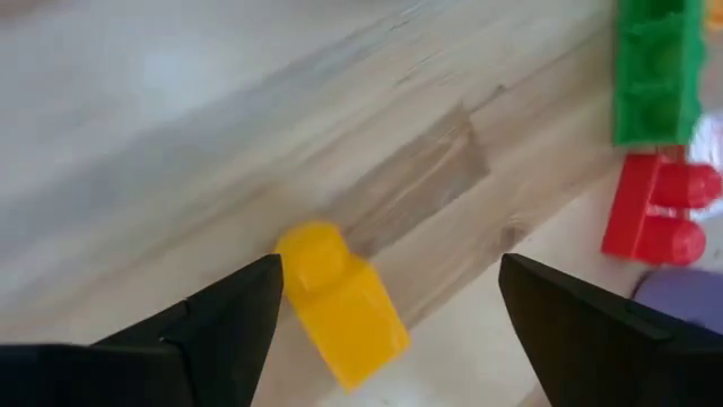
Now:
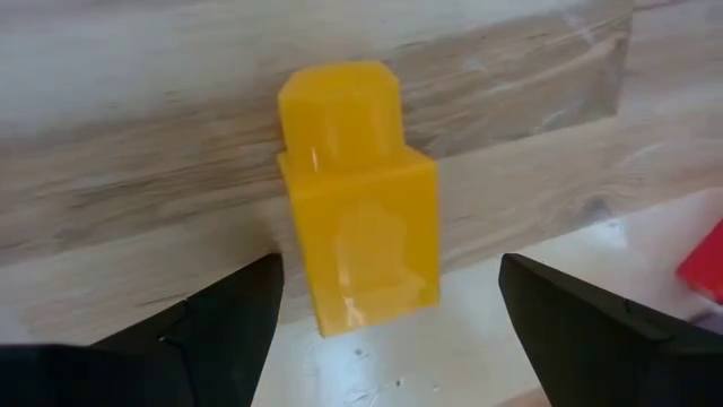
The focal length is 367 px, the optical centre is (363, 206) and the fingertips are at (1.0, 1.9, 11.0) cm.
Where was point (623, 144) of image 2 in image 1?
[508, 185]
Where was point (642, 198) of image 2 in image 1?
[542, 214]
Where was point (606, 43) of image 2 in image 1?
[460, 138]
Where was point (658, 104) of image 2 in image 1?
[516, 154]
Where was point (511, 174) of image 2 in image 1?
[438, 237]
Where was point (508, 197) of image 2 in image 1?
[444, 252]
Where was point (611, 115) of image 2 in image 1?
[489, 173]
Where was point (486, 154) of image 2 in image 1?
[414, 233]
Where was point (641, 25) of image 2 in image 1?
[477, 120]
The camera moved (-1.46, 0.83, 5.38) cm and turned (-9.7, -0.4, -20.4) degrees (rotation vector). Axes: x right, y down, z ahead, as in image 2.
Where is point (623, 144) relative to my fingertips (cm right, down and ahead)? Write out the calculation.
Same point in image 1: (508, 185)
Lens distortion: small
Without the rotation = (508, 185) rotated by (9.7, 0.4, 20.4) degrees = (522, 176)
Disparity in x = 522 - 623 = -101 px
Pixels from centre = 522 - 363 = 159 px
Depth = (focal length × move right - pixels from centre × move ahead) / disparity = (367 × (-1.46) - 159 × 5.38) / (-101) = (-535.82 - 855.42) / (-101) = -1391.24 / (-101) = 13.8 cm
Right of the camera = (x - centre x) × depth / focal length = (623 - 363) × 13.8 / 367 = 9.8 cm
Down from the camera = (y - centre y) × depth / focal length = (144 - 206) × 13.8 / 367 = -2.3 cm
From the fingertips = (right, down, depth) - fingertips = (9.8, -2.3, 13.8) - (1.0, 1.9, 11.0) = (8.8, -4.2, 2.8) cm
Between the fingers? no
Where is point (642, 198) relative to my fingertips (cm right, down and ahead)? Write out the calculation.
Same point in image 1: (542, 214)
Lens distortion: small
Without the rotation = (542, 214) rotated by (9.7, 0.4, 20.4) degrees = (541, 215)
Disparity in x = 541 - 642 = -101 px
Pixels from centre = 541 - 363 = 178 px
Depth = (focal length × move right - pixels from centre × move ahead) / disparity = (367 × (-1.46) - 178 × 5.38) / (-101) = (-535.82 - 957.64) / (-101) = -1493.46 / (-101) = 14.8 cm
Right of the camera ≈ 11.4 cm
Down from the camera ≈ -0.3 cm
From the fingertips = (right, down, depth) - fingertips = (11.4, -0.3, 14.8) - (1.0, 1.9, 11.0) = (10.4, -2.2, 3.8) cm
Between the fingers? no
